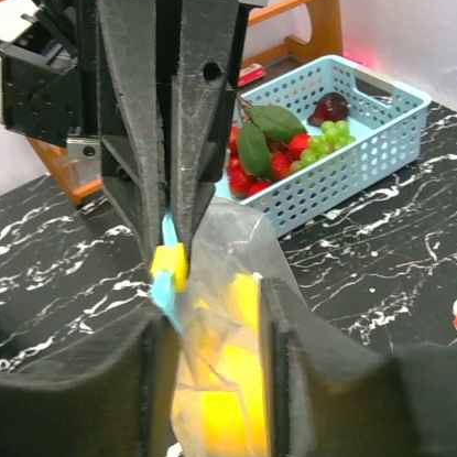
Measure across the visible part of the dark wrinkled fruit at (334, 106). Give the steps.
Actual size ~ 5.0 cm
Opposite edges: (313, 112), (347, 103)
Size in pixels = sqrt((347 - 313)**2 + (112 - 103)**2) = 35 px
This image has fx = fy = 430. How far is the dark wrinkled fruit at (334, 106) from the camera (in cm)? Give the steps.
Distance from the camera = focal length * actual size / size in pixels = 430 * 5.0 / 35 = 61.4 cm
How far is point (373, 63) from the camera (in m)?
0.757
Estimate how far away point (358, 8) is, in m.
0.732
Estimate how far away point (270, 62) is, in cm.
83.3
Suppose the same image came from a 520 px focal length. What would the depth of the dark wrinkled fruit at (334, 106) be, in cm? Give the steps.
Distance from the camera = focal length * actual size / size in pixels = 520 * 5.0 / 35 = 74.3 cm
